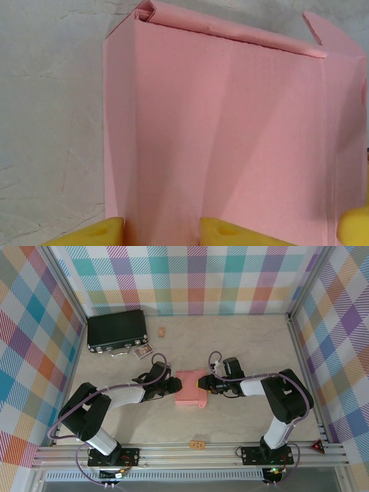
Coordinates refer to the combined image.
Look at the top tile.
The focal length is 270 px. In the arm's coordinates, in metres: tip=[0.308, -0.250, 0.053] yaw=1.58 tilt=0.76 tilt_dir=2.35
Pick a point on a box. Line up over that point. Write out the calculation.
Box: pixel (232, 123)
Spot straight below the gripper: (161, 232)
Gap right in the image ≈ 0.027 m
Gap up in the image ≈ 0.038 m
Image right, in the arm's axes = (cos(yaw), sin(yaw)) = (cos(1.58), sin(1.58)) = (-0.009, 1.000)
Image up, in the arm's axes = (-sin(yaw), cos(yaw)) = (-1.000, -0.009)
Move = gap right × image right + gap up × image up = 0.027 × (-0.009, 1.000) + 0.038 × (-1.000, -0.009) = (-0.038, 0.027) m
New position = tip + move = (0.308, -0.250) + (-0.038, 0.027) = (0.270, -0.223) m
Distance to move = √((-0.038)² + 0.027²) = 0.047 m
Lined up before the move (within 0.02 m)? 0.047 ≥ 0.02, so no
